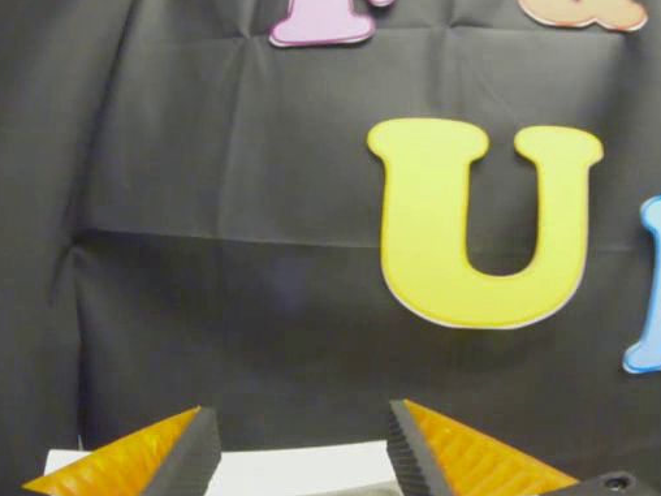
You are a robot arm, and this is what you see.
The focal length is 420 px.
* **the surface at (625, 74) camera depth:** 51.0 centimetres
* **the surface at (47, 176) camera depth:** 58.9 centimetres
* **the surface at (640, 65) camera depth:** 49.8 centimetres
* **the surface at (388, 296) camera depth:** 58.4 centimetres
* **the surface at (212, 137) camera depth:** 66.3 centimetres
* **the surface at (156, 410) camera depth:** 62.3 centimetres
